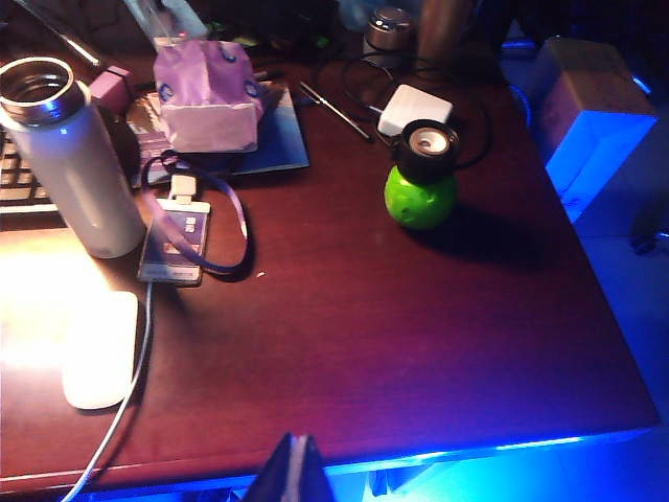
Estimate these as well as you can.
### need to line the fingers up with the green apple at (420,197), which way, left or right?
Right

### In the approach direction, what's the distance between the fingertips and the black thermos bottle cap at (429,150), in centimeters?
About 40.4 cm

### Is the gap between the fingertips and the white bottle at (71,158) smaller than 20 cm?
No

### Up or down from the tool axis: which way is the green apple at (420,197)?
Down

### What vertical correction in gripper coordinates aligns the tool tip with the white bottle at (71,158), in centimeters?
Down 4.0 cm

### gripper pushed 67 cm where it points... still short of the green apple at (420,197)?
No

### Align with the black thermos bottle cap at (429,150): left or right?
Right

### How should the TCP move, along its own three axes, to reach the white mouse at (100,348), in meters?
Left 0.216 m, down 0.211 m and forward 0.274 m

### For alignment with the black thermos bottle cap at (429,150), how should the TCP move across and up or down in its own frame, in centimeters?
Right 9.2 cm and down 6.2 cm

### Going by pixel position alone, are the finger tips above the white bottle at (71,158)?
No

